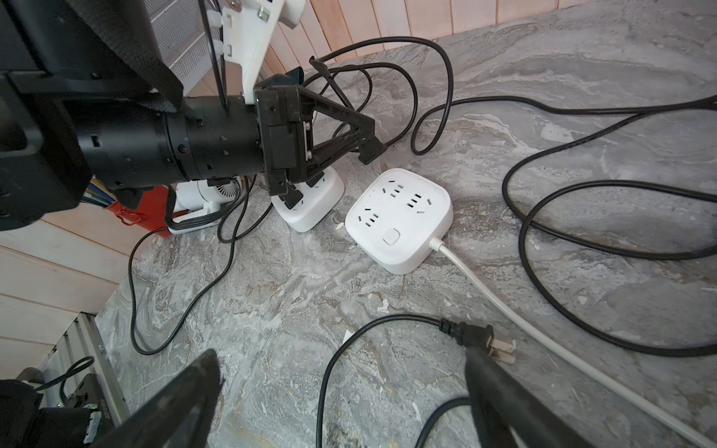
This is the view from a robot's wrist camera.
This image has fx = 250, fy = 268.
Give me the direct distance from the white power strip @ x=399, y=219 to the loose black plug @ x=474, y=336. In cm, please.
Estimated: 11.8cm.

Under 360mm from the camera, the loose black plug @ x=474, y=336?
yes

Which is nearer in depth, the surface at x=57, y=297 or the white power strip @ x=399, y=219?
I'd say the white power strip @ x=399, y=219.

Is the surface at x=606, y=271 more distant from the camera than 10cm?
yes

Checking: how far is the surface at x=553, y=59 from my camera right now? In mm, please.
Around 311mm.

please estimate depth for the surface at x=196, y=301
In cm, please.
Approximately 40.0cm.

